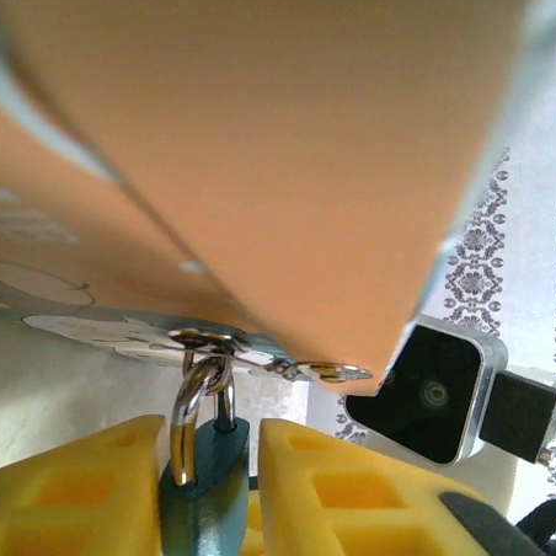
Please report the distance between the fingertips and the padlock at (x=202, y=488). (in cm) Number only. 1.4
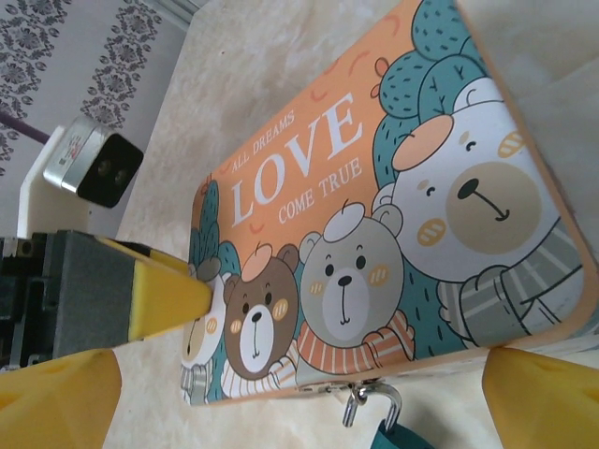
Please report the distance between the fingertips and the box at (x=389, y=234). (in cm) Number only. 4.6
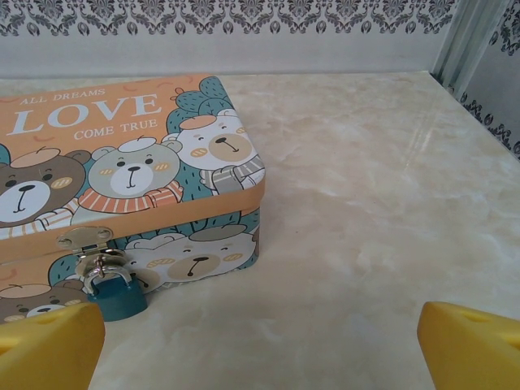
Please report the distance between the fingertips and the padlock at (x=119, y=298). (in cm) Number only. 10.3
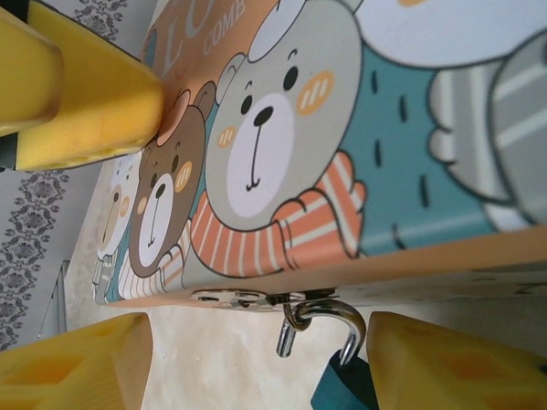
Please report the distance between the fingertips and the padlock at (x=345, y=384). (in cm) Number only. 2.7
